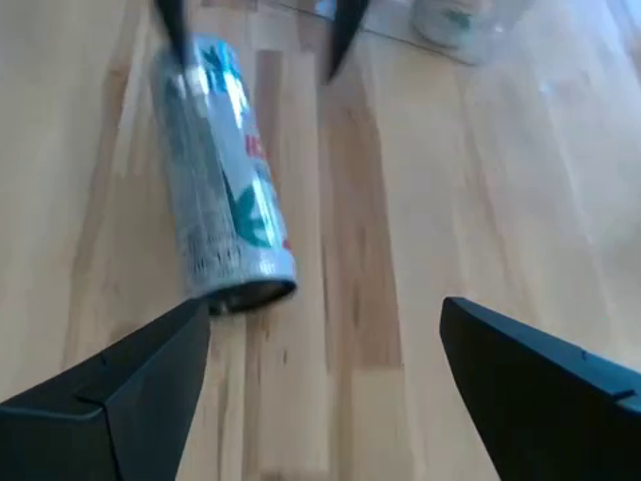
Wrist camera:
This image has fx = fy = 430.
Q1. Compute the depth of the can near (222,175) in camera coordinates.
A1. Approx. 20.8cm

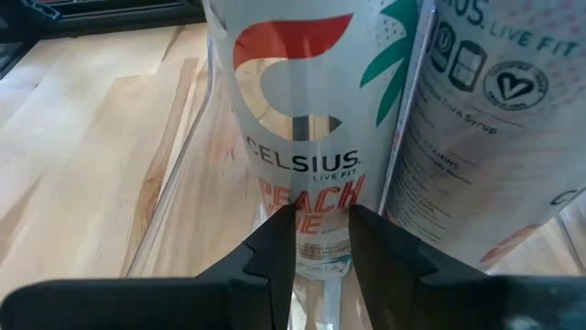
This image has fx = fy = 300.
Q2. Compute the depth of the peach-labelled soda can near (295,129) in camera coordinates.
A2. Approx. 7.9cm

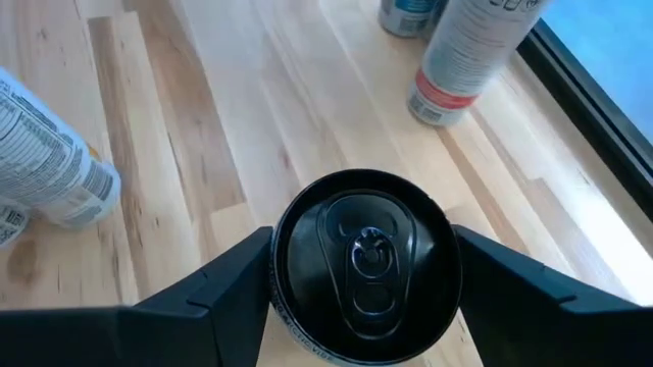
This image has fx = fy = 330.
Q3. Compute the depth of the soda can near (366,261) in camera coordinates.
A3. Approx. 8.8cm

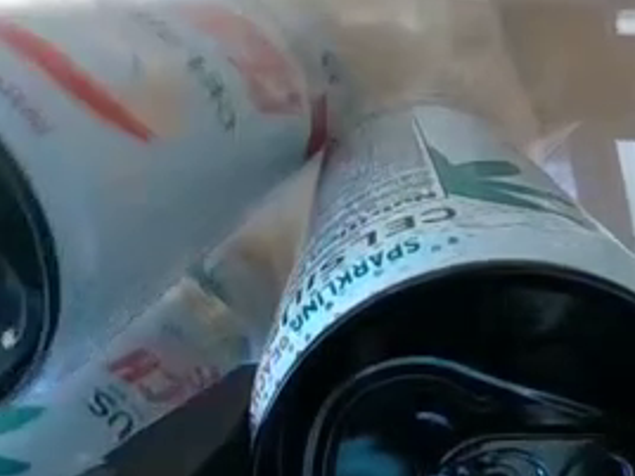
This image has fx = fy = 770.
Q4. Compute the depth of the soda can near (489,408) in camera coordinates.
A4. Approx. 7.7cm

